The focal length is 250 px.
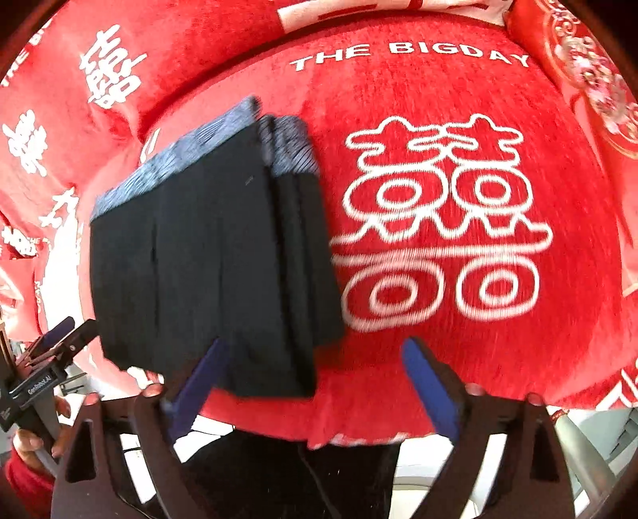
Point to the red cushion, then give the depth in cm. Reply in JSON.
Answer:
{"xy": [459, 339], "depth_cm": 16.1}

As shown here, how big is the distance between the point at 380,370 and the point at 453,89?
283 millimetres

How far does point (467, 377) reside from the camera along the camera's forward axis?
0.154 m

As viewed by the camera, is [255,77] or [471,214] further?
[255,77]

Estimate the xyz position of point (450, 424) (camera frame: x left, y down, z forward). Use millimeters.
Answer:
(-45, 53, 60)

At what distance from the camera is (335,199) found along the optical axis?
198 mm

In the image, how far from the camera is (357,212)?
0.192 metres

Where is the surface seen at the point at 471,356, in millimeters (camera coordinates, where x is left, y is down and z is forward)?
(-124, 70, 156)

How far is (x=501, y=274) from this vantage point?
0.152m

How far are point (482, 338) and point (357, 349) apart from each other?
105 mm

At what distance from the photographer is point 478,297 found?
0.158 meters

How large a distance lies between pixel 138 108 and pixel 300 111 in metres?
0.340

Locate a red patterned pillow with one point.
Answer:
[590,80]

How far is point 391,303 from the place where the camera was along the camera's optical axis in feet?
0.592

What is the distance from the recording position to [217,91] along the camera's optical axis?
264 millimetres

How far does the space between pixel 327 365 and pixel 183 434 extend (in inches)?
5.76

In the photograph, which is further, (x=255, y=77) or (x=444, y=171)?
(x=255, y=77)

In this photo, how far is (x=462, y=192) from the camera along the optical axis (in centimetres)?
16.7
